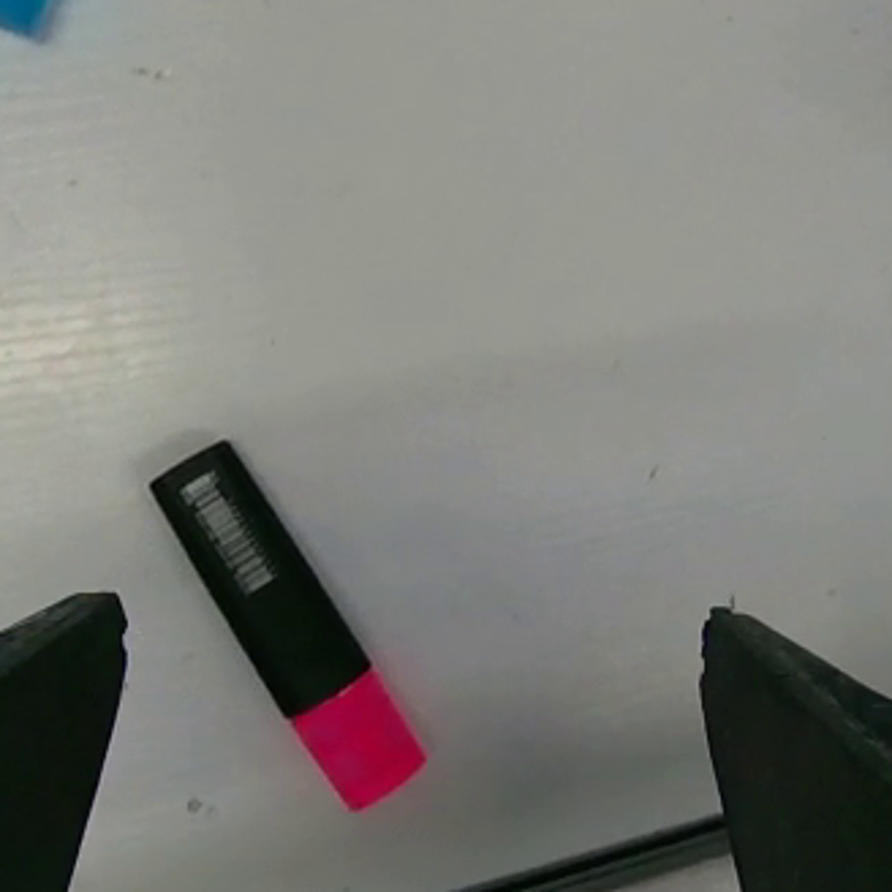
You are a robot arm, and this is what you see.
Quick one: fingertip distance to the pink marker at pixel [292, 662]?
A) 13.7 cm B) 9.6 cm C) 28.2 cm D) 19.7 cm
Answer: A
